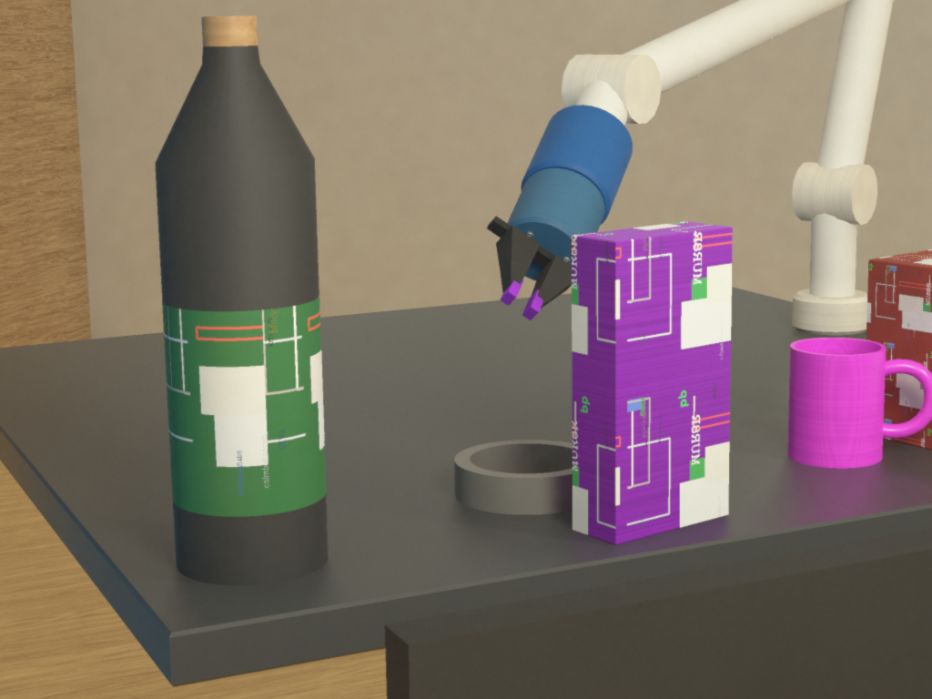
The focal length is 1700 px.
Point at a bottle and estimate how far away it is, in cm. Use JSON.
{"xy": [241, 324], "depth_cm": 91.7}
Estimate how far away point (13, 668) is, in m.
2.84
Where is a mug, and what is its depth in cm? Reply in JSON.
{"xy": [845, 401], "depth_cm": 115.4}
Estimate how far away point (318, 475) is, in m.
0.96
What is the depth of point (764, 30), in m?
1.51
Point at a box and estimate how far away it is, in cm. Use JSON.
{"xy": [650, 379], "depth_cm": 100.1}
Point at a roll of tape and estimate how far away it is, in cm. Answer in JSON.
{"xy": [516, 487], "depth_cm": 106.5}
